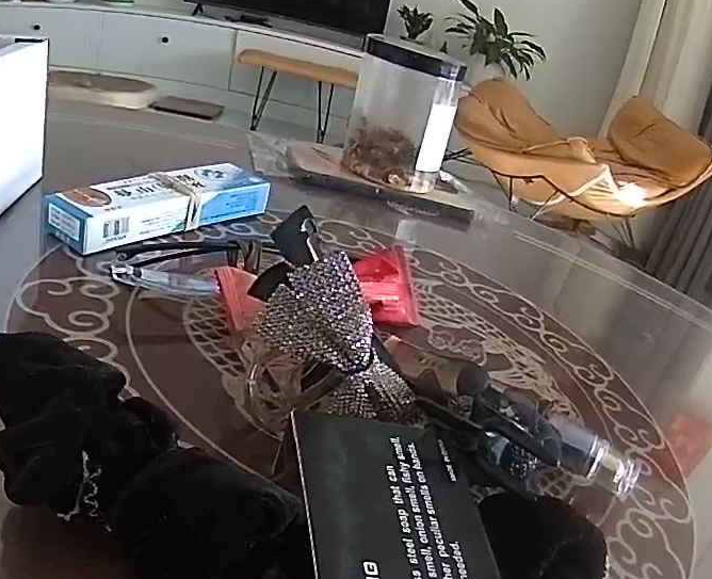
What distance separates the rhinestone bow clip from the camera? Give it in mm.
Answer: I'd say 230 mm.
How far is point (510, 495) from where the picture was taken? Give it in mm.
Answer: It's 208 mm away.
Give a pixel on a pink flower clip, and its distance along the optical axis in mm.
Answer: I'd need a view that shows the pink flower clip, and this one doesn't.
